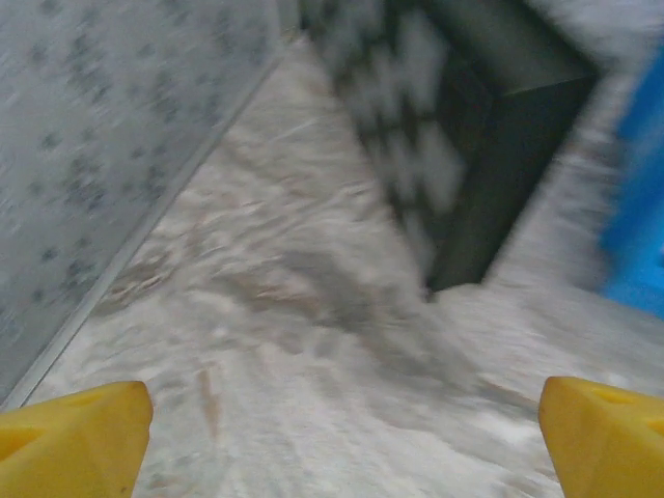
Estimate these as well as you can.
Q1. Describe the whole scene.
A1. Two yellow gripper fingers reach in from the bottom corners over a pale, marbled surface with grey and brown streaks. A dark, blocky object with a patchy black-and-grey side juts in from the top, and part of something bright blue shows at the right edge. On the left is a grey panel with a darker floral-like pattern, and the picture is somewhat blurry.

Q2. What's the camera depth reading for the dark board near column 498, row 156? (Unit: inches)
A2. About 7.0 inches from the camera.

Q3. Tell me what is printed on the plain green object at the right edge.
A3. The object at the right edge is bright blue, not green, and no print can be made out on it.

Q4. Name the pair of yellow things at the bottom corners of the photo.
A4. The gripper's fingertips

